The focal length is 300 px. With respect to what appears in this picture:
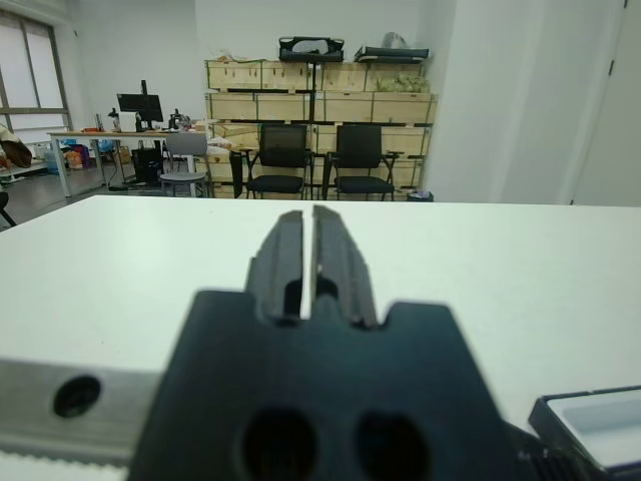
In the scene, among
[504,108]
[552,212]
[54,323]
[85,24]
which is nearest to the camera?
[54,323]

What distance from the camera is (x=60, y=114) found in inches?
159.70

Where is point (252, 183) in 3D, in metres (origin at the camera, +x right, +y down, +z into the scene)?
(-0.452, -0.502, 2.532)

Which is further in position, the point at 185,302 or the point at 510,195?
the point at 510,195

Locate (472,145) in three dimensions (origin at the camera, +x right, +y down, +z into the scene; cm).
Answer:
(150.3, -87.2, 266.0)

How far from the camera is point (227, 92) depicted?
295.5cm

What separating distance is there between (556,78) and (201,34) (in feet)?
10.72

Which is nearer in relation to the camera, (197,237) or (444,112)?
(197,237)

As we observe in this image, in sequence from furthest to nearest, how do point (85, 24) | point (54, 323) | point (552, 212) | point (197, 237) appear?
point (85, 24) > point (552, 212) > point (197, 237) > point (54, 323)

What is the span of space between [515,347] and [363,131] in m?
2.73

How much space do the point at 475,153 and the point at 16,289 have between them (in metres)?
3.12

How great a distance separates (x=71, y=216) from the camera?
55.1 cm

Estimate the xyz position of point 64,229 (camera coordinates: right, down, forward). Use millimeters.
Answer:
(-408, -21, 496)

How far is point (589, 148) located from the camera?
7.463 ft

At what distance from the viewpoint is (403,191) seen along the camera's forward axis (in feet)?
9.96

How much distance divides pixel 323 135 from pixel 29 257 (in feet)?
9.43

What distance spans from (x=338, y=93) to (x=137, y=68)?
2.61 m

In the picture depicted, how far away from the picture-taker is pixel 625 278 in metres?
0.36

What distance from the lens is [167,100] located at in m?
3.74

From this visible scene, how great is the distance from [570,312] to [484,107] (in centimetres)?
283.8

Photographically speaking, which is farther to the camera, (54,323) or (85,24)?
(85,24)

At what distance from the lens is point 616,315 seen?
29.5 cm

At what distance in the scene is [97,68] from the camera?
3665 millimetres
